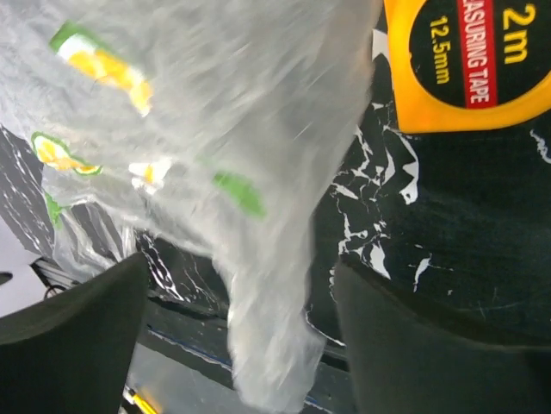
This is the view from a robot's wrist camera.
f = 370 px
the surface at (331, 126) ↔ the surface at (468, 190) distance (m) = 0.063
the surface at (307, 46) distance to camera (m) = 0.150
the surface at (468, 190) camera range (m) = 0.161
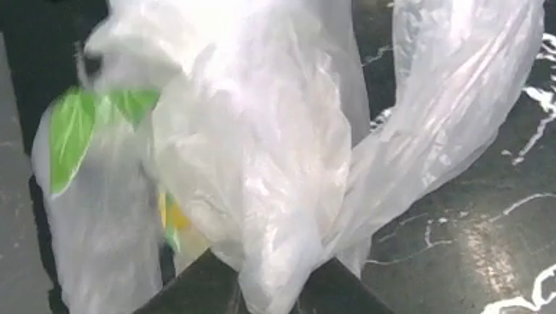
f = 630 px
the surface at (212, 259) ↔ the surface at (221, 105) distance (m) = 0.028
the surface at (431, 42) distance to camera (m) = 0.106
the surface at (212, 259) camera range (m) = 0.103
